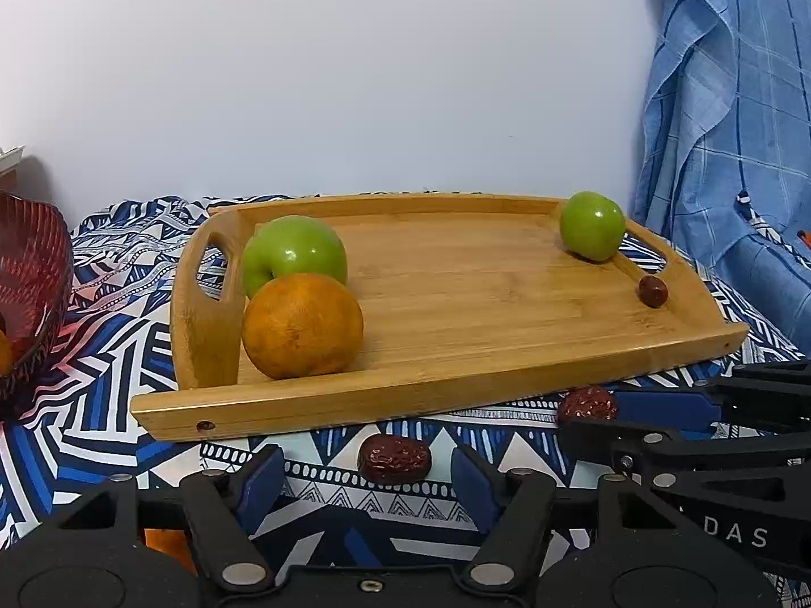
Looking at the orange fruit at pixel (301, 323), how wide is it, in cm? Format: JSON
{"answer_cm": 4.8}
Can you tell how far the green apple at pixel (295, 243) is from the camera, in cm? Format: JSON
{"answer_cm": 20.1}
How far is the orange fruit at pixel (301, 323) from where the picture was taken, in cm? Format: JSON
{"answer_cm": 15.6}
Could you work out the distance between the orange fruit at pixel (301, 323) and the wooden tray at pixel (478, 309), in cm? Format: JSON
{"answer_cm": 12.7}
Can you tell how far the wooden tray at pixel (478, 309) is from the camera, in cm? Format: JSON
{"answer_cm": 24.6}
